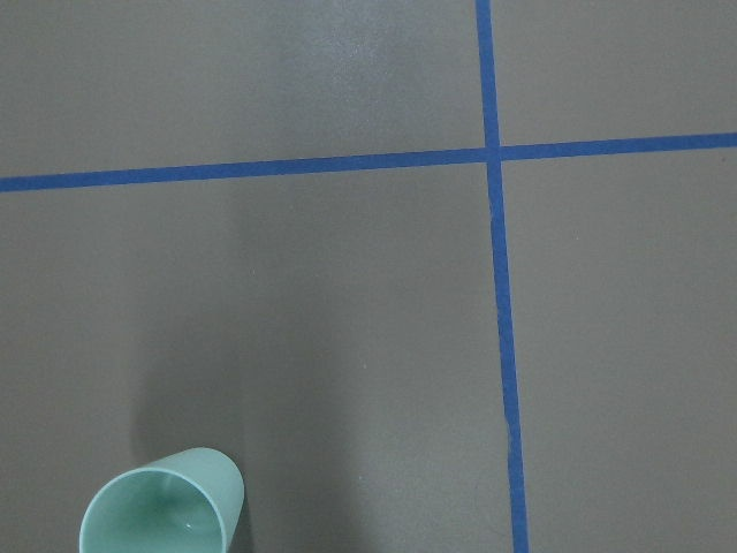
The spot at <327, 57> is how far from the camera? 38 cm.
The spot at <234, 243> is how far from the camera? 37 cm.
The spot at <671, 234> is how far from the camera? 37 cm.
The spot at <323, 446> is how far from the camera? 36 cm.
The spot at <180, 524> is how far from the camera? 35 cm.
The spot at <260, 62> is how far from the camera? 38 cm.
